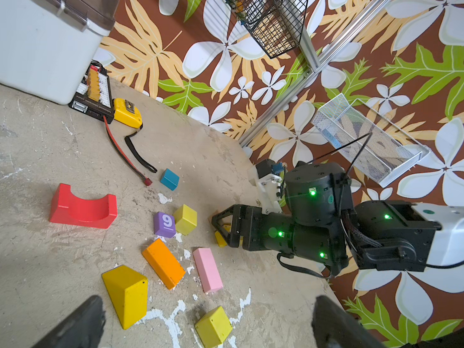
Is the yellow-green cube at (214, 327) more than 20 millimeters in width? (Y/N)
Y.
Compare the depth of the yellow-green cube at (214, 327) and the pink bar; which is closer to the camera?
The yellow-green cube.
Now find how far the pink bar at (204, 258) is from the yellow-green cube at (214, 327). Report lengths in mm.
95 millimeters.
